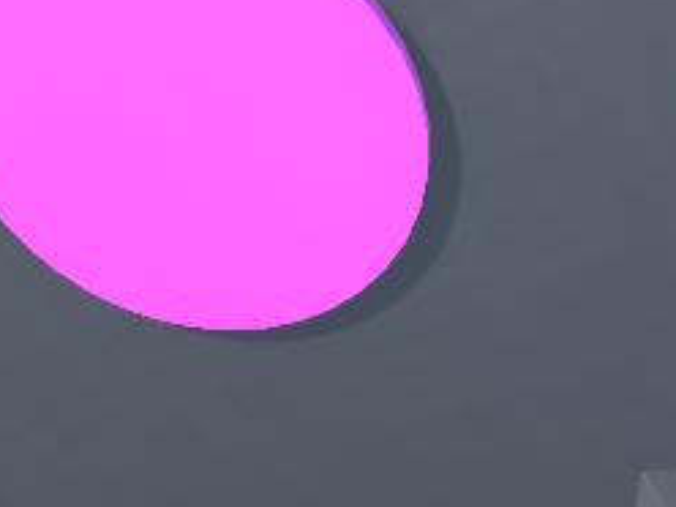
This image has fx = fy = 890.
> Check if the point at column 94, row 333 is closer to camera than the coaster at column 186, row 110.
no
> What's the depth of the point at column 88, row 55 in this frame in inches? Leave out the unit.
6
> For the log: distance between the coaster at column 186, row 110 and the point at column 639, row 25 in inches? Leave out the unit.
3
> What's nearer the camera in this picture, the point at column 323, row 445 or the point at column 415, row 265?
point at column 415, row 265
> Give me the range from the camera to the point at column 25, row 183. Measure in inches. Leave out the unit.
7
